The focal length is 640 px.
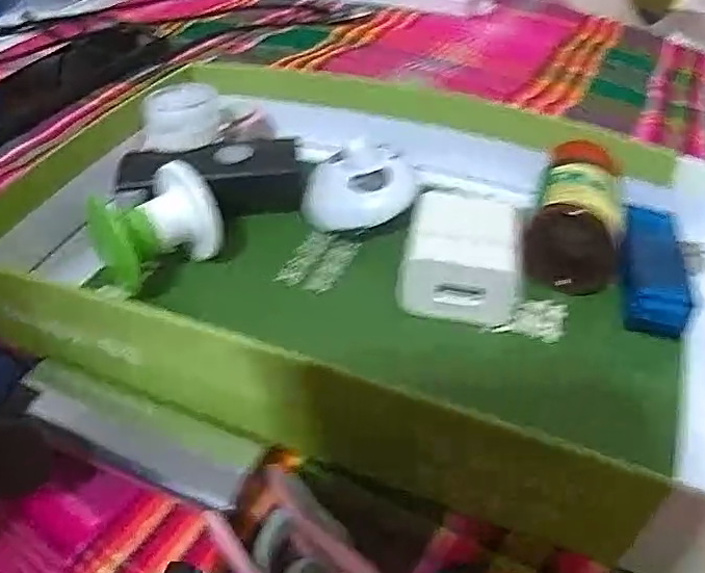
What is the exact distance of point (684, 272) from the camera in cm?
18.2

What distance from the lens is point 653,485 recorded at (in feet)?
0.347

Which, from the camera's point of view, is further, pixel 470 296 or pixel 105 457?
pixel 470 296

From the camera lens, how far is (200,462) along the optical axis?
14.0 centimetres

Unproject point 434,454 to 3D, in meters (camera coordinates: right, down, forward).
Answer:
(0.017, 0.034, 0.128)

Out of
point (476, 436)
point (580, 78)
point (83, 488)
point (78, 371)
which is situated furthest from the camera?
point (580, 78)

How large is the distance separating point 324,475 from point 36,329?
0.090 metres

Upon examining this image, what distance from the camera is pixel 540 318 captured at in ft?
0.610

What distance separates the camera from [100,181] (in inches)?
9.03

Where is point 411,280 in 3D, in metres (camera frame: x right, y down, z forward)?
(0.016, -0.002, 0.179)

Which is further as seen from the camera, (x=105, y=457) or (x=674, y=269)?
(x=674, y=269)

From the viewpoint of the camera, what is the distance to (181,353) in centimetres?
14.0

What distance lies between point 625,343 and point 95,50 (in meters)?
0.356

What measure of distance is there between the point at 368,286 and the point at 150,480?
0.089m

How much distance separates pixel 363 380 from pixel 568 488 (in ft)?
0.151

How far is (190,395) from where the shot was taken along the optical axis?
150 millimetres

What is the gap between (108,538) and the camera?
0.434 feet

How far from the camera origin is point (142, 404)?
0.509 feet

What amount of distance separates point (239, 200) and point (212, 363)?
93 mm

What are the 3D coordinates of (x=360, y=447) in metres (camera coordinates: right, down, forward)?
(0.002, 0.035, 0.137)

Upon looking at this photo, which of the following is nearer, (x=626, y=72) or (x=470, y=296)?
(x=470, y=296)

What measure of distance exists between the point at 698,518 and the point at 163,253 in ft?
0.523

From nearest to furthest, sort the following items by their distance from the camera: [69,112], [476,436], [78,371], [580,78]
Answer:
[476,436], [78,371], [69,112], [580,78]
